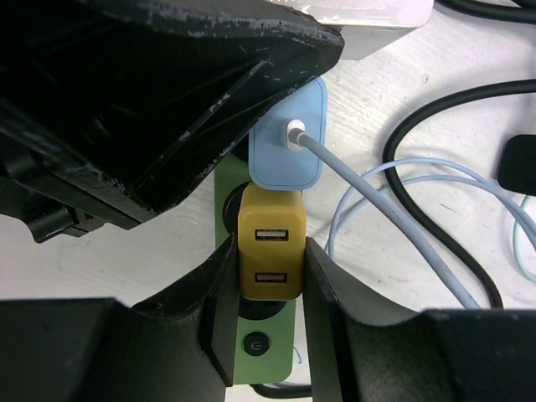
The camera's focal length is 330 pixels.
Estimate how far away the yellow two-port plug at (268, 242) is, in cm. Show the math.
Actual size ≈ 2.5 cm
Endpoints: (238, 241), (304, 244)
Apparent size = √((304 - 238)² + (244 - 241)²) = 66 px
Distance from the camera = focal length × actual size / apparent size = 330 × 2.5 / 66 = 12.5 cm
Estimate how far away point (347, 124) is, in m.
0.191
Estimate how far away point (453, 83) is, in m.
0.190
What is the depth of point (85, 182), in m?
0.061
